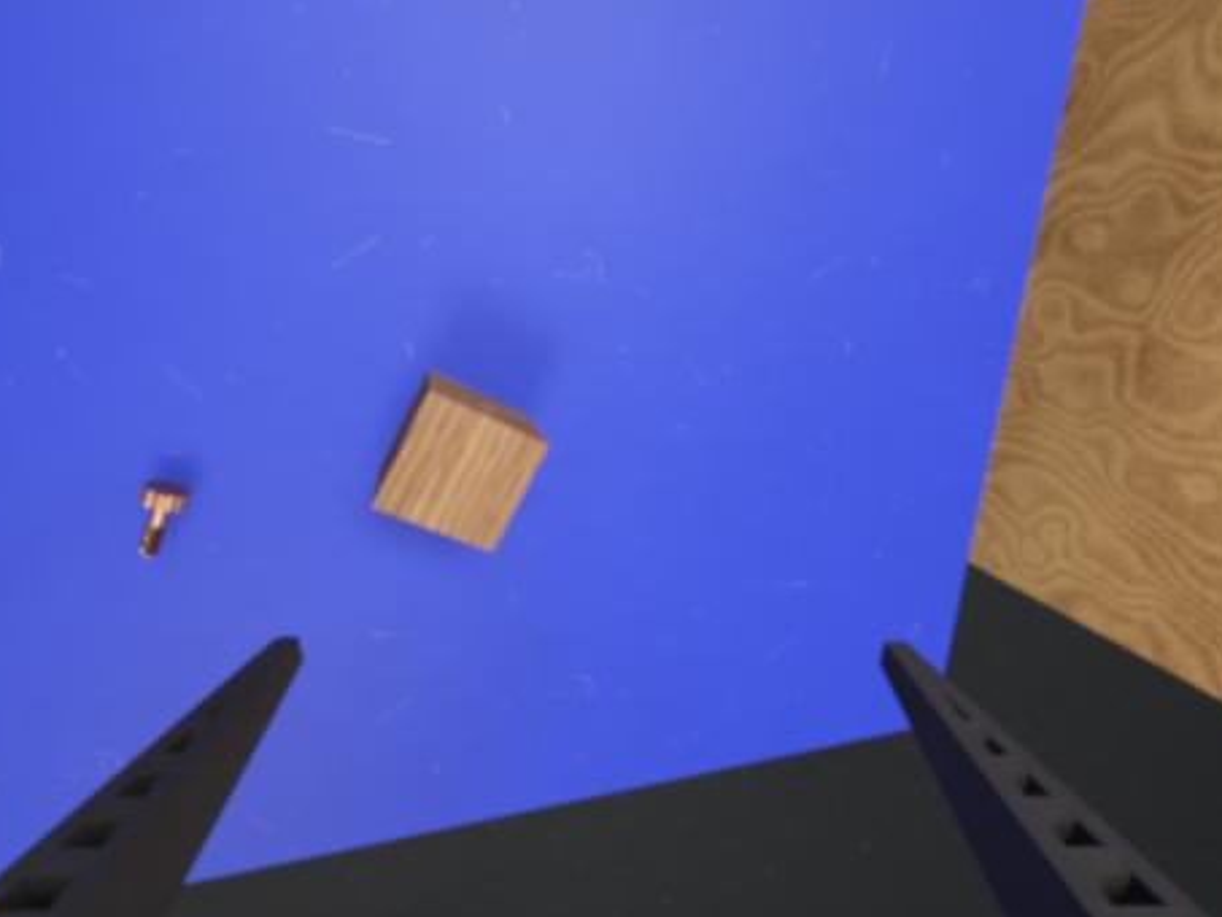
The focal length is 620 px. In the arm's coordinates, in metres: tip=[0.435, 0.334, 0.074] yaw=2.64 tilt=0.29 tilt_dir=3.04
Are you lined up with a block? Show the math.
Block: at (459, 462)
Where the gripper would land: (509, 457)
Offset right in the picture ≈ -0.016 m
Offset up in the picture ≈ 0.000 m
Picture right, in the arm's axes = (cos(yaw), sin(yaw)) = (cos(2.64), sin(2.64)) = (-0.877, 0.481)
Picture up, in the arm's axes = (-sin(yaw), cos(yaw)) = (-0.481, -0.877)
Move = offset right × picture right + offset up × picture up = -0.016 × (-0.877, 0.481) + 0.000 × (-0.481, -0.877) = (0.014, -0.008) m
Target = tip + move = (0.435, 0.334) + (0.014, -0.008) = (0.449, 0.326) m
Length of the move = √(0.014² + (-0.008)²) = 0.016 m
Lined up (within 0.02 m)? 0.016 < 0.02, so yes
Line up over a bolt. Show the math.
Bolt: at (163, 503)
Where the gripper would land: (509, 457)
Offset right in the picture ≈ -0.115 m
Offset up in the picture ≈ -0.017 m
Picture right, in the arm's axes = (cos(yaw), sin(yaw)) = (cos(2.64), sin(2.64)) = (-0.877, 0.481)
Picture up, in the arm's axes = (-sin(yaw), cos(yaw)) = (-0.481, -0.877)
Move = offset right × picture right + offset up × picture up = -0.115 × (-0.877, 0.481) + (-0.017) × (-0.481, -0.877) = (0.109, -0.040) m
Target = tip + move = (0.435, 0.334) + (0.109, -0.040) = (0.544, 0.294) m
Length of the move = √(0.109² + (-0.040)²) = 0.116 m
Lined up to begin with (within 0.02 m)? 0.116 ≥ 0.02, so no
